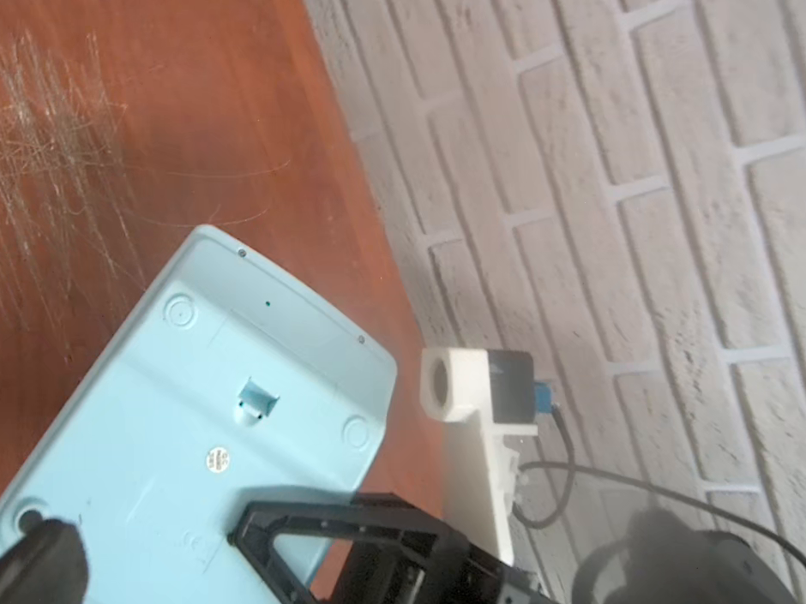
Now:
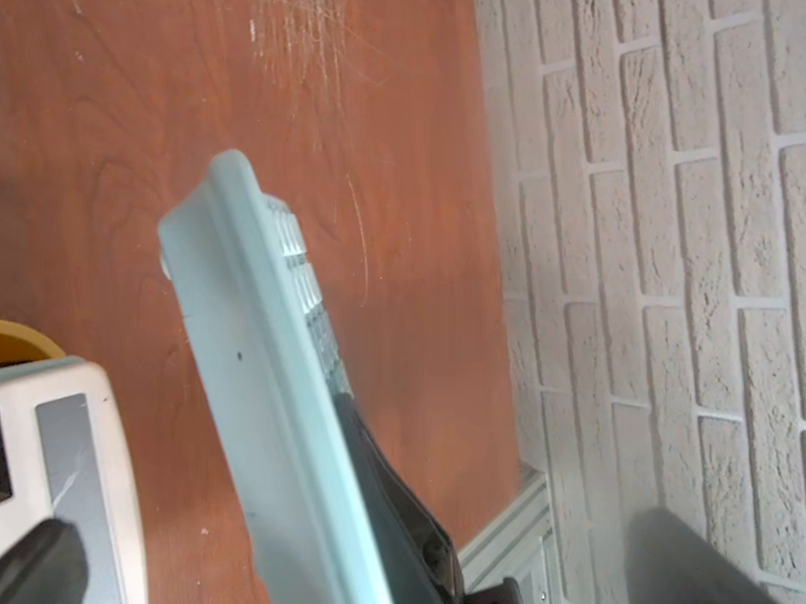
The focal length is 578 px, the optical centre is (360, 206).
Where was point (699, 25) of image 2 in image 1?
[609, 22]
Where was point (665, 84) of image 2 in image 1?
[583, 103]
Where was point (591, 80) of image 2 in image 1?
[488, 112]
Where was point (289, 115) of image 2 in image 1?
[54, 366]
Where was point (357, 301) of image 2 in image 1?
hidden
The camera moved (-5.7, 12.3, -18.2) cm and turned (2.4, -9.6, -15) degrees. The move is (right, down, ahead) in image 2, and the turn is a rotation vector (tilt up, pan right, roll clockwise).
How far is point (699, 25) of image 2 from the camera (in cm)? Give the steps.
Same point in image 1: (609, 22)
Lens distortion: small, but non-square pixels can throw off triangulation
Depth by eye ≈ 59.0 cm
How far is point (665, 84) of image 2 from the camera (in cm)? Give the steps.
Same point in image 1: (583, 103)
Lens distortion: small
With the camera's turn undone = (583, 103) rotated by (-2.4, 9.6, 15) degrees = (719, 199)
Parallax in y = 199 - 84 = 115 px
Pixels from centre = 199 - 206 = -7 px
Depth = (focal length * move down - pixels from centre * move ahead) / parallax = (578 * 12.3 - (-7) * (-18.2)) / 115 = (7109.4 - 127.4) / 115 = 6982 / 115 = 60.7 cm
